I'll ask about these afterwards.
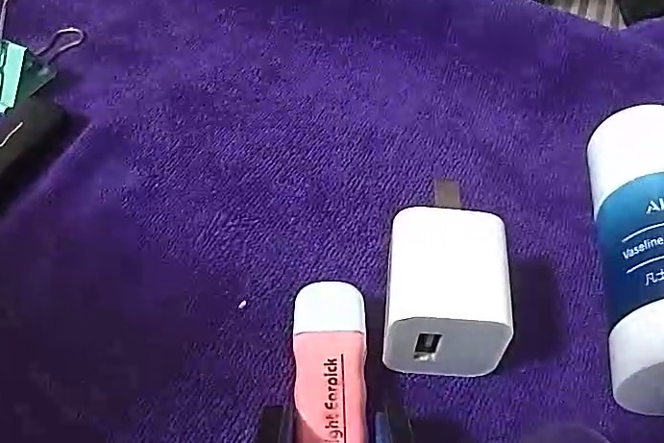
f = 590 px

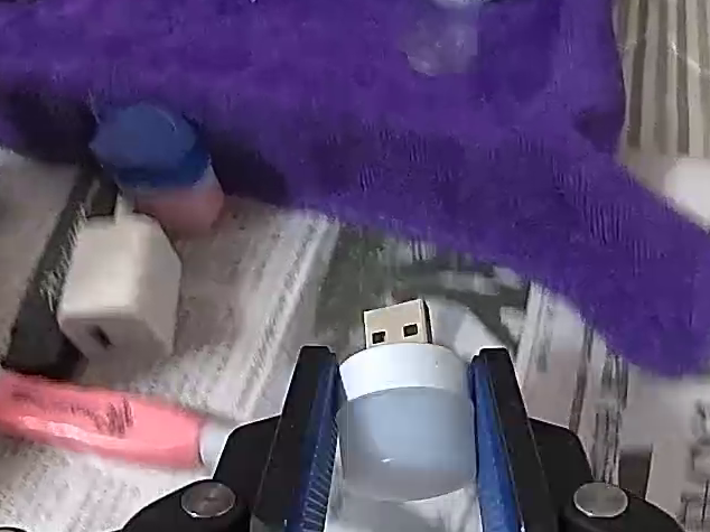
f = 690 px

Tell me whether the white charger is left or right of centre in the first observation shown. right
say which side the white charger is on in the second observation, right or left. left
